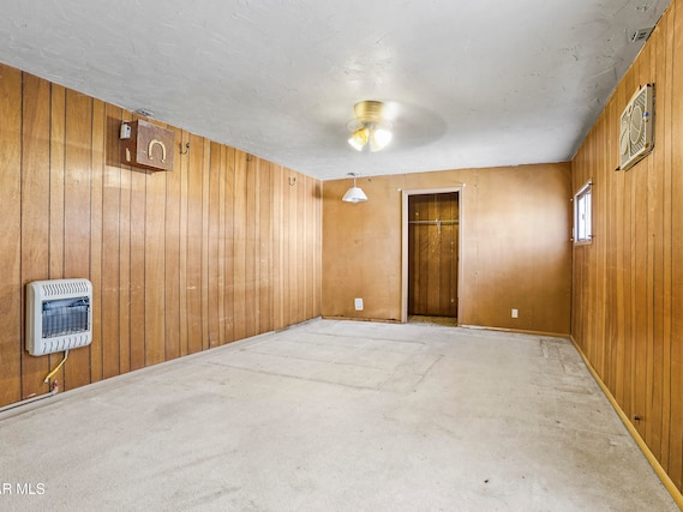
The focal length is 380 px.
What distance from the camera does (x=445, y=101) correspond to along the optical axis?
299 cm

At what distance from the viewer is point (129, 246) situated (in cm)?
330

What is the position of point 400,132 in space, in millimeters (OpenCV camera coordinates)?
(587, -1231, 3767)

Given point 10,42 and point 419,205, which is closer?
point 10,42

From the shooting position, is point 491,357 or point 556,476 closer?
point 556,476

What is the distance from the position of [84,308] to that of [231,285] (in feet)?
5.58

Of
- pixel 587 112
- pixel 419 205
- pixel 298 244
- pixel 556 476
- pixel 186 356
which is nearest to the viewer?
pixel 556 476

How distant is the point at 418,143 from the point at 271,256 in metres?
2.38

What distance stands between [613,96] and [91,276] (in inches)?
166

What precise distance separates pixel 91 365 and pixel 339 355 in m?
2.19

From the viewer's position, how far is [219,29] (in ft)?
6.78

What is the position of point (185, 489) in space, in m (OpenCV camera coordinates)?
(-0.71, 1.07, 1.73)

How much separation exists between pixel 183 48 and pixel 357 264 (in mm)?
4282

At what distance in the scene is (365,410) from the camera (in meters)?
2.58

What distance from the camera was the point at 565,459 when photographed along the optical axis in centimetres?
197

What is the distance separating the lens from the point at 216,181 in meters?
4.22

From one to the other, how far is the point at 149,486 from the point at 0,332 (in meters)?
1.61

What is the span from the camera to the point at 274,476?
6.01 feet

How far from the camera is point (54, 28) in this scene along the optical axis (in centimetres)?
207

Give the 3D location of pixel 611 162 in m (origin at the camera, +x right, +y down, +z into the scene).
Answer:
(2.03, -0.70, 2.82)

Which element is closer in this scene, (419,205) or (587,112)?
(587,112)

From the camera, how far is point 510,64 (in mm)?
2419

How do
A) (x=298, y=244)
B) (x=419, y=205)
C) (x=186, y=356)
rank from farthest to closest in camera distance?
(x=419, y=205), (x=298, y=244), (x=186, y=356)
